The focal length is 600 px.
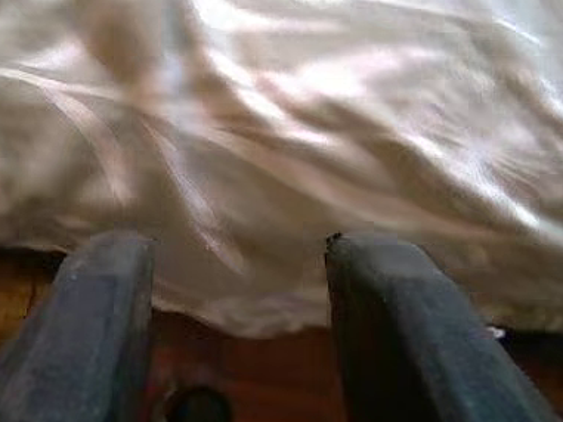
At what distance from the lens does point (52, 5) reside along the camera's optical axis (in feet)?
0.825

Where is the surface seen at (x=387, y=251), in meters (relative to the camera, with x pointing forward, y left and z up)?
(0.088, -0.015, -0.006)

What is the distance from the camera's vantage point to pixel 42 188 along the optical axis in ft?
0.934

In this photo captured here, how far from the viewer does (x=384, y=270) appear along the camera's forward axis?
0.081 meters

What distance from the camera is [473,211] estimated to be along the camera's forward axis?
28.8 centimetres

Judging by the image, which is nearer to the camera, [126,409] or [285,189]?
[126,409]

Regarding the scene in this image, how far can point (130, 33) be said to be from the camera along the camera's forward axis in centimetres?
25.7

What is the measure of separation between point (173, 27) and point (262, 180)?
81 millimetres

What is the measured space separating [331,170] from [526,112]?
8.8 centimetres

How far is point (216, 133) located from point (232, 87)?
2.2cm

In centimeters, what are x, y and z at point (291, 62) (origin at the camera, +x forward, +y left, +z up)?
(26.4, -0.4, 6.6)

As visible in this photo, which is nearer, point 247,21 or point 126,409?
point 126,409

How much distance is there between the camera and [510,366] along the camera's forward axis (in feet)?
0.217

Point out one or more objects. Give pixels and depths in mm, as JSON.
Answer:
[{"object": "sheet", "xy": [328, 89], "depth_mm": 266}]

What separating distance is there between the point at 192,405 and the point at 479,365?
647mm

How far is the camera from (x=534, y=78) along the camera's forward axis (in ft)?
0.894

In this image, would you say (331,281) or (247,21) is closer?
(331,281)

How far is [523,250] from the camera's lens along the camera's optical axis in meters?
0.308
